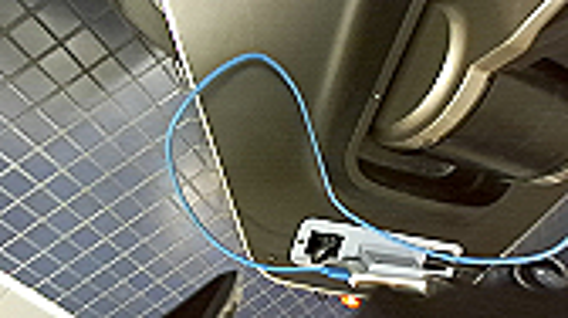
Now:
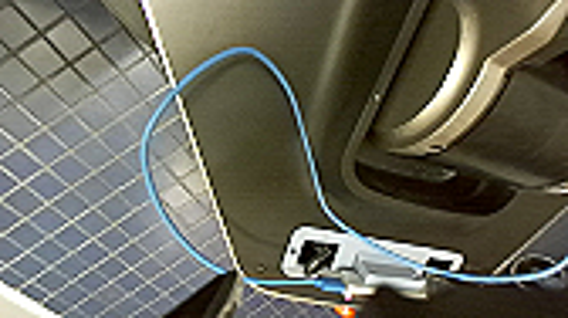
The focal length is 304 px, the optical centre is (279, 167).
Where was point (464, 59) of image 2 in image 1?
[453, 62]
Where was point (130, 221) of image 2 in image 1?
[141, 221]
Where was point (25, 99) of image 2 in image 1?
[43, 105]
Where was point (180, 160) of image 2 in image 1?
[190, 163]
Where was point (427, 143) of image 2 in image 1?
[422, 137]
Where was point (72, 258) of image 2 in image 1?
[85, 258]
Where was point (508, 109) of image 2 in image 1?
[494, 107]
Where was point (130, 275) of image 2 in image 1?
[140, 275]
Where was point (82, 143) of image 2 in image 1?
[97, 147]
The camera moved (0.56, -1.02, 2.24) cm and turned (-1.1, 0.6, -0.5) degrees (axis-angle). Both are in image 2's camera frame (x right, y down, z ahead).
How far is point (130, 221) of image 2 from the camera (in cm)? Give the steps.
In image 1: (141, 221)
Lens distortion: small
With the camera's turn undone = (141, 221) rotated by (1.1, -0.6, 0.5) degrees = (137, 214)
Disparity in x = 137 - 130 = 7 px, too small to triangulate
Depth by eye ≈ 62.8 cm
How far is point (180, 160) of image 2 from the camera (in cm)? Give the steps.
In image 1: (190, 163)
Lens distortion: small
With the camera's turn undone = (190, 163) rotated by (1.1, -0.6, 0.5) degrees = (187, 156)
Disparity in x = 187 - 180 = 7 px, too small to triangulate
Depth by eye ≈ 60.2 cm
